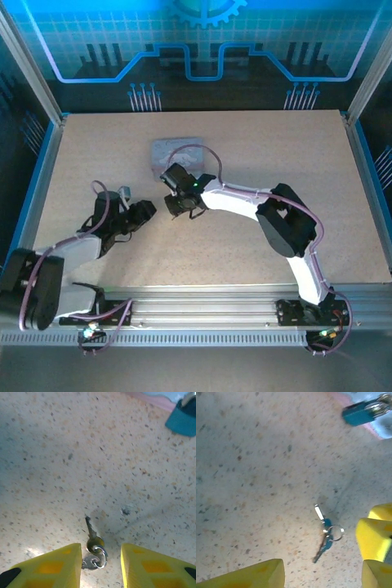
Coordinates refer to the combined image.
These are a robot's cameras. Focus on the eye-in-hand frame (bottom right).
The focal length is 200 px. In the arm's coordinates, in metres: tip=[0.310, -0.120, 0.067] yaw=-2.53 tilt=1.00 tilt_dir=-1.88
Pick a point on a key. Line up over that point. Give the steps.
Key: at (327, 544)
Going straight down, the gripper lands at: (255, 552)
Offset right in the image ≈ 0.073 m
Offset up in the image ≈ -0.004 m
Image right, in the arm's axes = (cos(yaw), sin(yaw)) = (cos(-2.53), sin(-2.53)) = (-0.819, -0.574)
Image up, in the arm's axes = (-sin(yaw), cos(yaw)) = (0.574, -0.819)
Move = offset right · image right + offset up · image up = 0.073 · (-0.819, -0.574) + (-0.004) · (0.574, -0.819) = (-0.062, -0.039) m
Target = tip + move = (0.310, -0.120) + (-0.062, -0.039) = (0.248, -0.159) m
Distance to move = √((-0.062)² + (-0.039)²) = 0.073 m
Already lined up (within 0.02 m)? 0.073 ≥ 0.02, so no
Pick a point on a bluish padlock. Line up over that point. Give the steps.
Bluish padlock: at (364, 412)
Going straight down, the gripper lands at: (255, 552)
Offset right in the image ≈ 0.093 m
Offset up in the image ≈ 0.118 m
Image right, in the arm's axes = (cos(yaw), sin(yaw)) = (cos(-2.53), sin(-2.53)) = (-0.819, -0.574)
Image up, in the arm's axes = (-sin(yaw), cos(yaw)) = (0.574, -0.819)
Move = offset right · image right + offset up · image up = 0.093 · (-0.819, -0.574) + 0.118 · (0.574, -0.819) = (-0.008, -0.150) m
Target = tip + move = (0.310, -0.120) + (-0.008, -0.150) = (0.302, -0.270) m
Distance to move = √((-0.008)² + (-0.150)²) = 0.150 m
Already lined up (within 0.02 m)? 0.150 ≥ 0.02, so no
